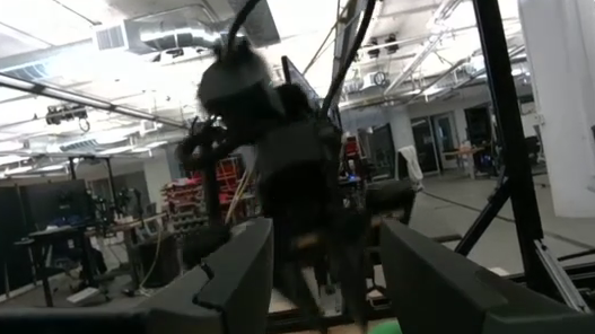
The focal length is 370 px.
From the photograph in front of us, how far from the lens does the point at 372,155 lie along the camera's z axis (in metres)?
5.533

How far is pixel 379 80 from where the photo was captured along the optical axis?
5.515 metres

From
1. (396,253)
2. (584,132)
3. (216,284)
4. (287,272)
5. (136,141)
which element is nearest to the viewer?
(216,284)

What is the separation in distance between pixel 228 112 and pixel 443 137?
5.696 meters

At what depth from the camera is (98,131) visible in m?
5.185

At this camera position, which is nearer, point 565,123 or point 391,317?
point 391,317

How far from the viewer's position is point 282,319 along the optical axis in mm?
923

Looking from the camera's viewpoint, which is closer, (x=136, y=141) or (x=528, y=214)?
(x=528, y=214)

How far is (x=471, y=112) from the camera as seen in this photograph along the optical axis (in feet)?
17.996

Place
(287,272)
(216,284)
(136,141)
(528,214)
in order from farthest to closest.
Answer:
(136,141), (528,214), (287,272), (216,284)

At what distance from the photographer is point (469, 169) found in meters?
5.442

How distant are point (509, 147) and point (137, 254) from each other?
3.891 metres

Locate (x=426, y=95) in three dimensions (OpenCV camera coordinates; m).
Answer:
(1.940, -1.081, 5.528)

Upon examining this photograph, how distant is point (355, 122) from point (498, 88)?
15.897 ft

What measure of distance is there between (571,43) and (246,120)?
13.249 ft

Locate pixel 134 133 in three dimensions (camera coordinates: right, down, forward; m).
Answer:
(-2.368, -0.485, 5.287)

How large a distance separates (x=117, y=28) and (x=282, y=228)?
12.883ft

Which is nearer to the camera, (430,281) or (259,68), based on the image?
(430,281)

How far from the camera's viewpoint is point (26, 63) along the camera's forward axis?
12.082ft

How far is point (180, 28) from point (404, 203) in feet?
12.504

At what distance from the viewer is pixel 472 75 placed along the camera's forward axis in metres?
5.448

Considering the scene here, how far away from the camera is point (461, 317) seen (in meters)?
0.063

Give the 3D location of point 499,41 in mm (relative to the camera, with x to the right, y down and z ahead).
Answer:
(398, -248, 721)
